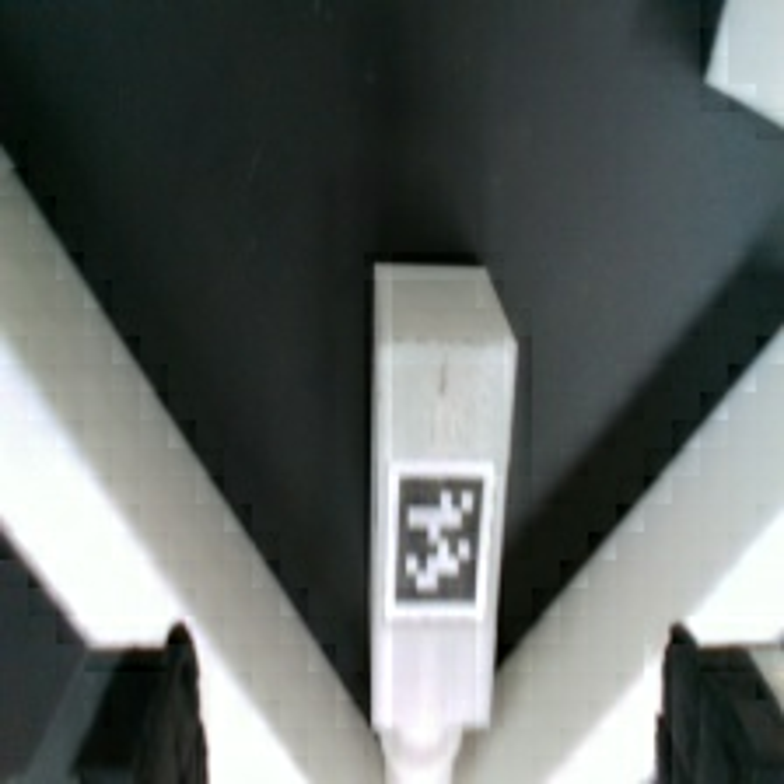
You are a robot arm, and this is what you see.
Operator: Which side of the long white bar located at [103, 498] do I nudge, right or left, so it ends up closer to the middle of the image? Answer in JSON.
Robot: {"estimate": "left"}
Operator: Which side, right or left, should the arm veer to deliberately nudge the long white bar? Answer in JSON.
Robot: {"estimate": "left"}
